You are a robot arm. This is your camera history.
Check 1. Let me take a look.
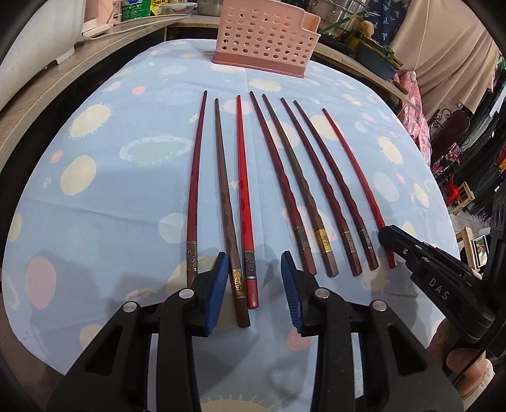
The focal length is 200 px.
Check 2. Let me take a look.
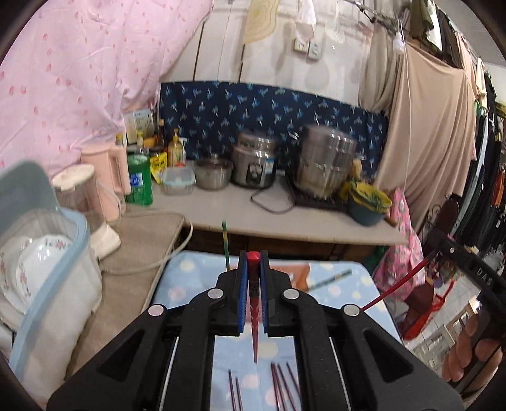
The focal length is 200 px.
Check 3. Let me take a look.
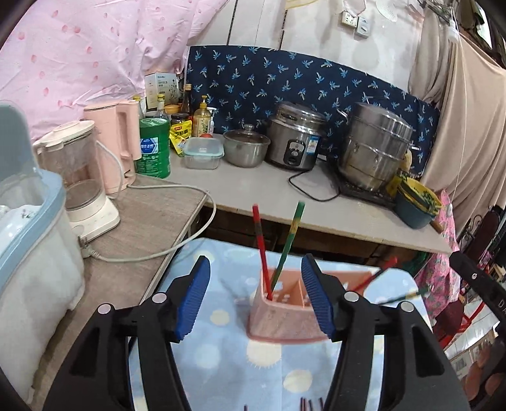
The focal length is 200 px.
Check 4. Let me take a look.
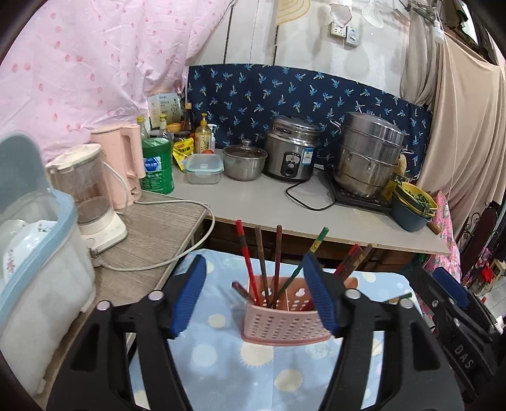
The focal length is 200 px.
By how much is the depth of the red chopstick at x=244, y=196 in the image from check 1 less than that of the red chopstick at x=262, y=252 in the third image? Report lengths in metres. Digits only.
0.103
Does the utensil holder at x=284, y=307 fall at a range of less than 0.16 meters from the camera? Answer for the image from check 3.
No
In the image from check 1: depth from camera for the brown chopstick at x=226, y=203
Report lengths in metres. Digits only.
0.152
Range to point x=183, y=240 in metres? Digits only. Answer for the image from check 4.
0.441
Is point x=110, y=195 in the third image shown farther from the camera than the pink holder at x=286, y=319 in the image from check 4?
Yes
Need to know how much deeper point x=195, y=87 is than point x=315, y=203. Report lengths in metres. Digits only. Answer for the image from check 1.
0.060
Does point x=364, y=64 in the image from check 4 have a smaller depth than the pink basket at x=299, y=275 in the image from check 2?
No
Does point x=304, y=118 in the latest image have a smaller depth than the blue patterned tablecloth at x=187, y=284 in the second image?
No
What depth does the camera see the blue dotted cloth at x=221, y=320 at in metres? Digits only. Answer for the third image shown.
0.324
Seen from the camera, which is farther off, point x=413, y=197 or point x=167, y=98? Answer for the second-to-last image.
point x=167, y=98
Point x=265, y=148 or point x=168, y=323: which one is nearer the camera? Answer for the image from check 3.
point x=168, y=323
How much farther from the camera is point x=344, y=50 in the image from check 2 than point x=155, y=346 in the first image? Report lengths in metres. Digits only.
0.804
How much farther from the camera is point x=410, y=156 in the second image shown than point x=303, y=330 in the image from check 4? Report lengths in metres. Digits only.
0.693
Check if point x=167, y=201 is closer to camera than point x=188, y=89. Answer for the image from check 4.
Yes
